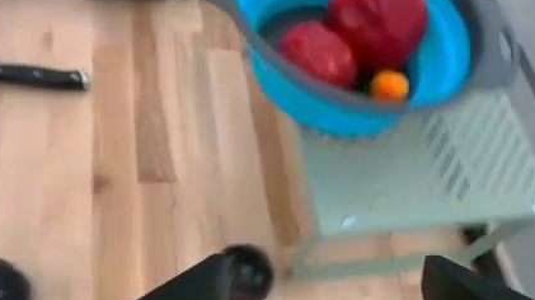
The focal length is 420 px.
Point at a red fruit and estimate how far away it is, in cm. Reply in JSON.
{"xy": [314, 47], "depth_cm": 28.0}
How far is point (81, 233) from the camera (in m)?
0.386
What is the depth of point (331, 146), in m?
0.324
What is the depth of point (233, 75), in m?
0.509
